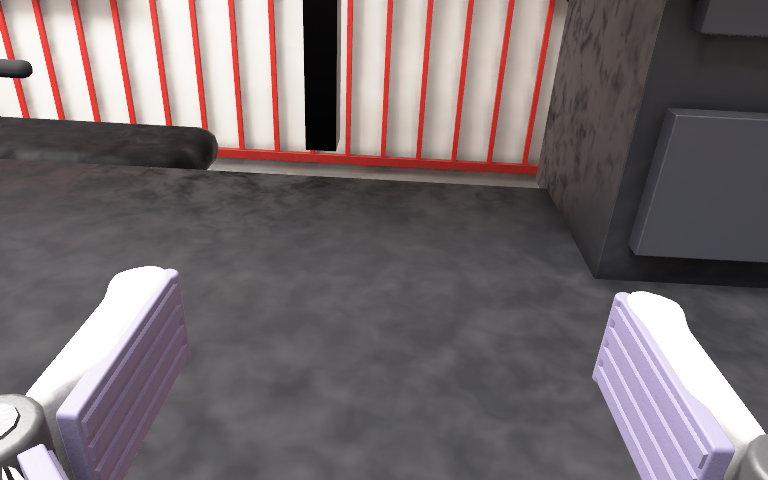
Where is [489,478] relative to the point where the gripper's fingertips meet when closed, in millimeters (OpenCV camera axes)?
(81, 170, 328)

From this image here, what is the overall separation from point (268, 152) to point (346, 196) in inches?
71.77

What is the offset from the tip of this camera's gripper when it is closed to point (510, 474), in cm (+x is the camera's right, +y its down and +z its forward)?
(9.9, 16.8, 33.2)

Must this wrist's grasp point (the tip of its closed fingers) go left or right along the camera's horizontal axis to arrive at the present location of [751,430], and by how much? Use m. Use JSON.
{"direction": "right", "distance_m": 0.057}

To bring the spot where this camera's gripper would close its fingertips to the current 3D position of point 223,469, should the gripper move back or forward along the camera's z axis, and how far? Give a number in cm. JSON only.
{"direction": "forward", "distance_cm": 32.4}

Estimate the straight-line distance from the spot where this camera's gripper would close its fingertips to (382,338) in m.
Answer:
0.48

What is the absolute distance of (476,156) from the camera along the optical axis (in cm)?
267.3

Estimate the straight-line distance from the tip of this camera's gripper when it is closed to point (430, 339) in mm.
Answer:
487

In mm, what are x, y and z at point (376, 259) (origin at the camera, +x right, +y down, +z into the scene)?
(-10, 25, 750)

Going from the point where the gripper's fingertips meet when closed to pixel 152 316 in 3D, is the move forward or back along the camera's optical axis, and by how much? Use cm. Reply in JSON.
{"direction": "back", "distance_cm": 1.9}

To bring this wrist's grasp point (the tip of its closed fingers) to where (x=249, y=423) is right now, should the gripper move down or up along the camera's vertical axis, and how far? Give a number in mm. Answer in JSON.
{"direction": "down", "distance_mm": 138}

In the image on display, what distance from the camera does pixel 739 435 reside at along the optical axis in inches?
3.73

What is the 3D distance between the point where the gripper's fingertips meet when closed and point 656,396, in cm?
5.6

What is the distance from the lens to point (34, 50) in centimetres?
250.2

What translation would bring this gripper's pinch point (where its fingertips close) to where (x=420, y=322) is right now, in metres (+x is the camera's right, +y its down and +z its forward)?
(0.037, 0.071, 0.503)

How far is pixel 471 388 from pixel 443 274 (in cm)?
20.0

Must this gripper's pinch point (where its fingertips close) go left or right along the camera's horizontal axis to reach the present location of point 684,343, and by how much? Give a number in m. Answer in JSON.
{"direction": "right", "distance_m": 0.056}

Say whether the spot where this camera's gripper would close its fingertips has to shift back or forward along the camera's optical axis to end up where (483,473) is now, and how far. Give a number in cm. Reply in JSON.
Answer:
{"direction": "forward", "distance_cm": 33.2}

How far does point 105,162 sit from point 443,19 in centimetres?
173.5

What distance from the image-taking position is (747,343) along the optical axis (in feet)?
2.07
